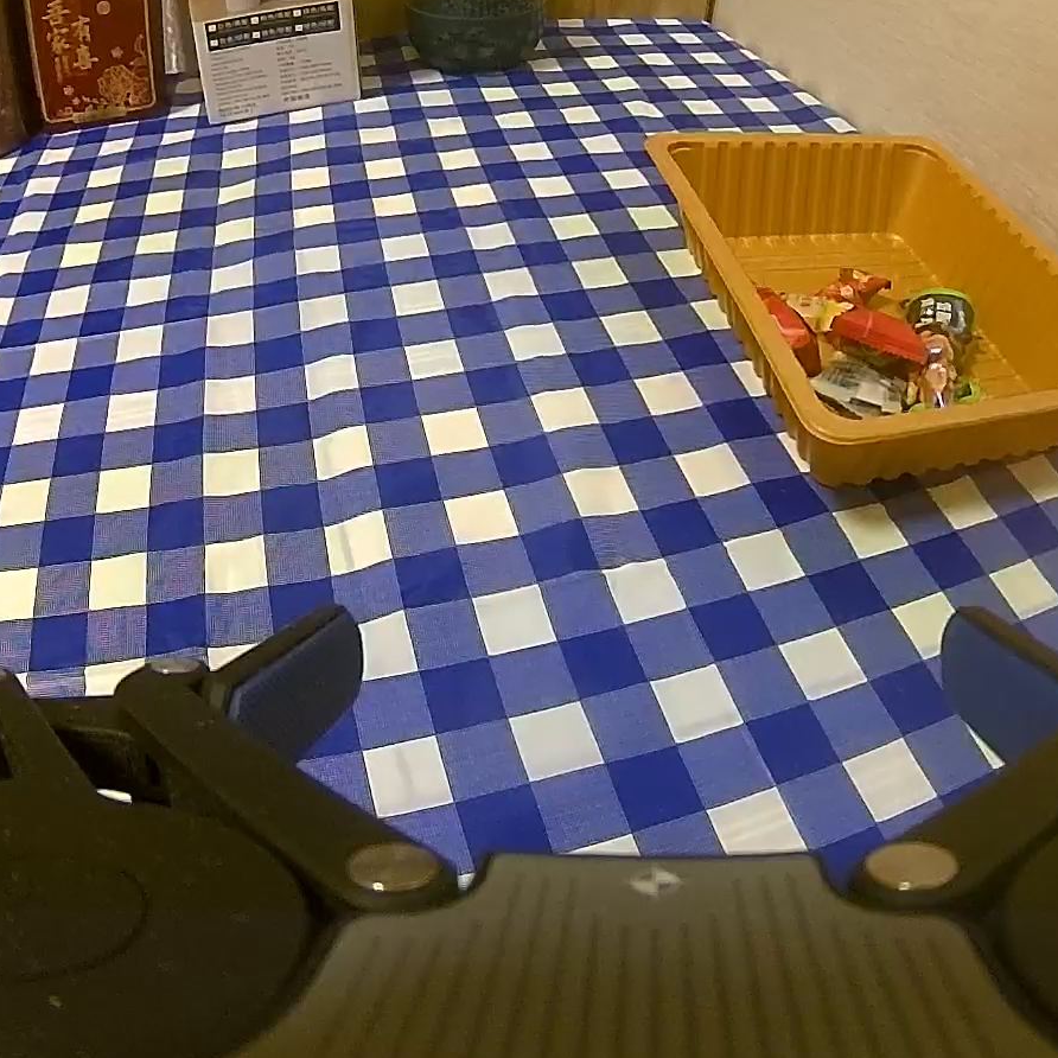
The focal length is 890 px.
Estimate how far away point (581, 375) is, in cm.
45.8
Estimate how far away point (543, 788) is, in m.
0.287
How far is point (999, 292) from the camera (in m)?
0.514
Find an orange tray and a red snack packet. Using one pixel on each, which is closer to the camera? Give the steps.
Orange tray: pixel (784, 212), depth ≈ 57.5 cm
Red snack packet: pixel (870, 330), depth ≈ 44.3 cm
Compare the depths: 44.3 < 57.5
Answer: red snack packet
